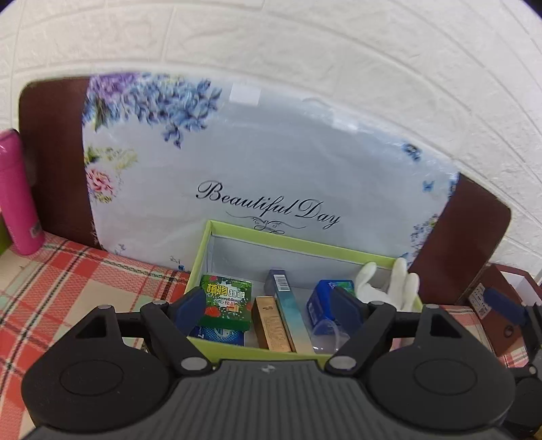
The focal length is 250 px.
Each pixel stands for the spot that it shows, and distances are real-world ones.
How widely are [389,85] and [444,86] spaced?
8.6 cm

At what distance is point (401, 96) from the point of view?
23.9 cm

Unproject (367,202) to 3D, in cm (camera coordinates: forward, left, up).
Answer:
(29.3, -12.4, 3.2)

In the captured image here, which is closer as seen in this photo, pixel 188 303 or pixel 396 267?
pixel 188 303

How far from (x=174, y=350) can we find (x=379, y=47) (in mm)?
319

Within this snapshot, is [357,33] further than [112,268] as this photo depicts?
No

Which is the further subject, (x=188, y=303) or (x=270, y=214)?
(x=270, y=214)

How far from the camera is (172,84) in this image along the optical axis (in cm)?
21.7

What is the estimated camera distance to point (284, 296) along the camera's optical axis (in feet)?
0.994

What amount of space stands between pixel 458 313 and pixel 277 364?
53.3 centimetres

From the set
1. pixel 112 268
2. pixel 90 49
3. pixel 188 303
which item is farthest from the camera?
pixel 112 268

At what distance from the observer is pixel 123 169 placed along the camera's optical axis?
0.855 ft

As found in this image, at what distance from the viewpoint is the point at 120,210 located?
295mm

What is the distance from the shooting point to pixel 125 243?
33.0 centimetres

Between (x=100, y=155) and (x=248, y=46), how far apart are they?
21.3cm

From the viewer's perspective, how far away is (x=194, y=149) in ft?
0.833

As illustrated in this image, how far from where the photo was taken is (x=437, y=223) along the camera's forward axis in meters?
0.312

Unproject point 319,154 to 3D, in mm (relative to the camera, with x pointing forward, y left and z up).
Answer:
(260, -57, 81)

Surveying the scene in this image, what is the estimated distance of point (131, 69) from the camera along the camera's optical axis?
21.7 cm

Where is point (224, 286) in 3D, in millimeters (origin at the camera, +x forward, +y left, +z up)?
(293, 51, -69)

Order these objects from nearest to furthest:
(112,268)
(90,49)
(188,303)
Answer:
(188,303)
(90,49)
(112,268)

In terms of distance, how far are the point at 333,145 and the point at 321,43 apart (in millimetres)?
117

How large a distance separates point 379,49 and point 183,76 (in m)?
0.219
